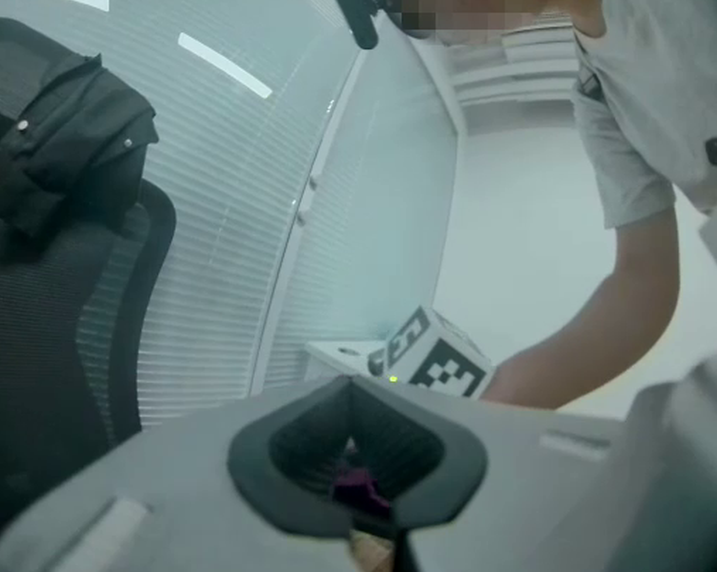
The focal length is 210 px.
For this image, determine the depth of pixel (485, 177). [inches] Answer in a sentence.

Pixel (485, 177) sits 57.2 in from the camera.

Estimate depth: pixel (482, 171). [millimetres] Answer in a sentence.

Pixel (482, 171) sits 1476 mm from the camera.

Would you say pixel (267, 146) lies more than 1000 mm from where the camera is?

no

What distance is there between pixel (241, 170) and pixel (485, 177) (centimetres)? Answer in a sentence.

The direct distance between pixel (241, 170) and pixel (485, 177) works out to 176.4 cm.

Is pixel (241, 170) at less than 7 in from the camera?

no

